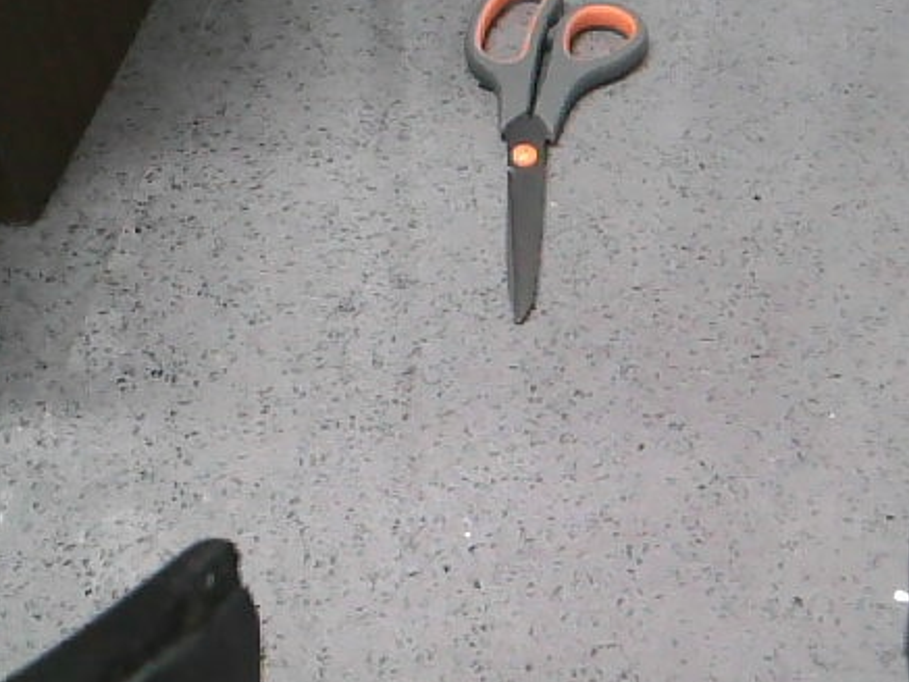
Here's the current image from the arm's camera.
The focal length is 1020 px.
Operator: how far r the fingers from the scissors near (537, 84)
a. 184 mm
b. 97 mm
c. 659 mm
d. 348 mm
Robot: d
